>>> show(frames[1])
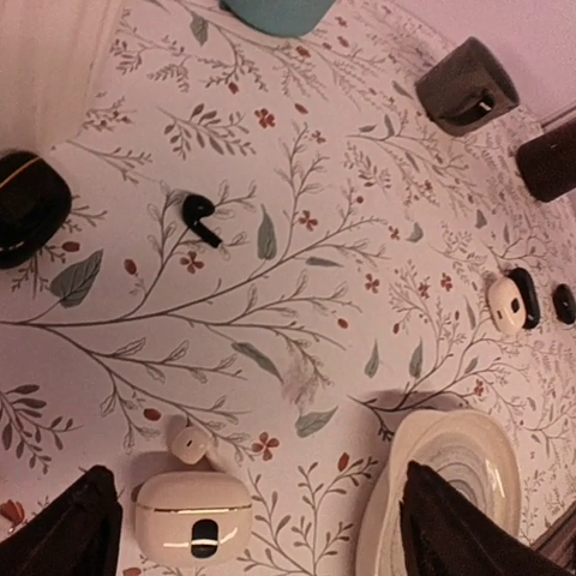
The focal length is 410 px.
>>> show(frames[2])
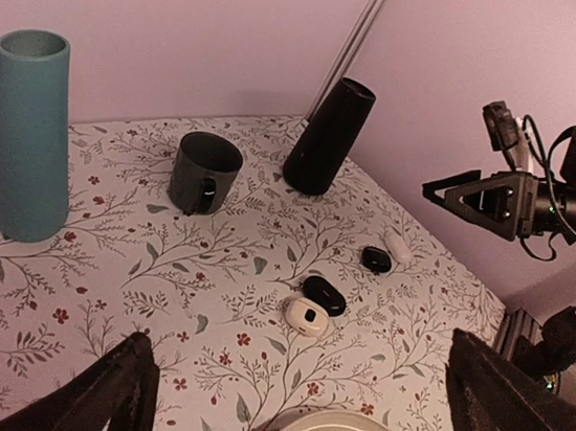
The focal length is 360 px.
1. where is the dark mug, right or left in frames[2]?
left
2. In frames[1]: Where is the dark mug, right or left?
right
